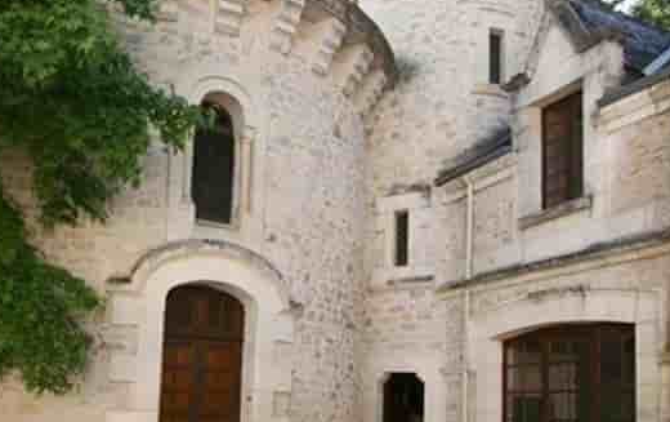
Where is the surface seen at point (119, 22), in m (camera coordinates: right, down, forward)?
(-2.27, -1.98, 9.84)

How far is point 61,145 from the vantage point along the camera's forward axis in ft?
28.0

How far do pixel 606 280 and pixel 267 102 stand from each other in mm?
4304

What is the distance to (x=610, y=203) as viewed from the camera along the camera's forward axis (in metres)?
8.61

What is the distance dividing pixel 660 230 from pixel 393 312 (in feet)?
15.2

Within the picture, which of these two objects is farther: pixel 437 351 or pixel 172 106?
pixel 437 351

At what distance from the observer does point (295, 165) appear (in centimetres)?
1086

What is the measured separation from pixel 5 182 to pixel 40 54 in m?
2.35

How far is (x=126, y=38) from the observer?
32.5 feet

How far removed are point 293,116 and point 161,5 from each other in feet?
6.47

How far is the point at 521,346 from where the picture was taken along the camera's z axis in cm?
1004

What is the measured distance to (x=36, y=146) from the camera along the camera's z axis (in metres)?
8.68

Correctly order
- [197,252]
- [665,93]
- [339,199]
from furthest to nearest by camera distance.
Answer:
1. [339,199]
2. [197,252]
3. [665,93]

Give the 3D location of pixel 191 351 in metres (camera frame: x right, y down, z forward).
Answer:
(-1.53, 1.50, 10.00)

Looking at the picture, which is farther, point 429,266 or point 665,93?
point 429,266

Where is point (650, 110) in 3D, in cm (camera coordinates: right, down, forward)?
(281, -90, 824)

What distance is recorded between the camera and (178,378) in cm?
986

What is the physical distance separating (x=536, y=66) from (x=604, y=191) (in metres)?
2.03

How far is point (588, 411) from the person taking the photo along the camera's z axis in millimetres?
8796

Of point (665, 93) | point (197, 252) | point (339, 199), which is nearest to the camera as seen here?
point (665, 93)

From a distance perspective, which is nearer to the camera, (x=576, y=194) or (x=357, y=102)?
(x=576, y=194)

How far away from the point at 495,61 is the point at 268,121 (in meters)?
3.88

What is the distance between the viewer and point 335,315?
11.4 metres
